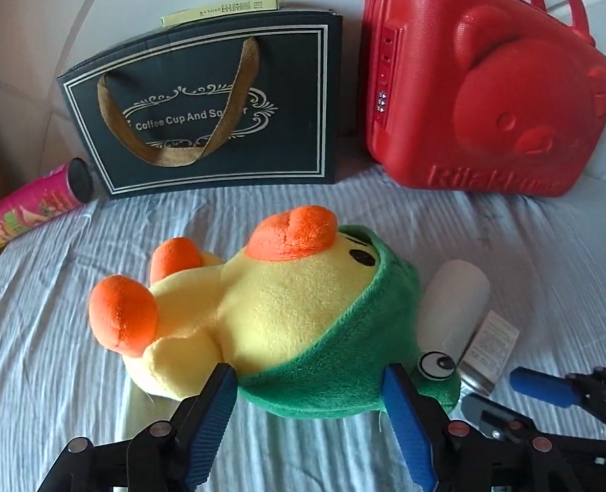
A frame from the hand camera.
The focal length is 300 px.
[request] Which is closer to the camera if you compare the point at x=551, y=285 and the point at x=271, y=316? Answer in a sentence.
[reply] The point at x=271, y=316 is closer to the camera.
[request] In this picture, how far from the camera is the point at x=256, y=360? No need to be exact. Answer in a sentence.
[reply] I'd estimate 4 inches.
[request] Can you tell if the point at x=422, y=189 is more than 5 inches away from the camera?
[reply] Yes
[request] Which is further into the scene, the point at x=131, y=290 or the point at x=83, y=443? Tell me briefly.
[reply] Probably the point at x=131, y=290.
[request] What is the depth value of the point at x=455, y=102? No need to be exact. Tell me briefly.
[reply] Approximately 8 inches.
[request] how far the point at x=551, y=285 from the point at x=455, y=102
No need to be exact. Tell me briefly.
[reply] Around 8 inches.
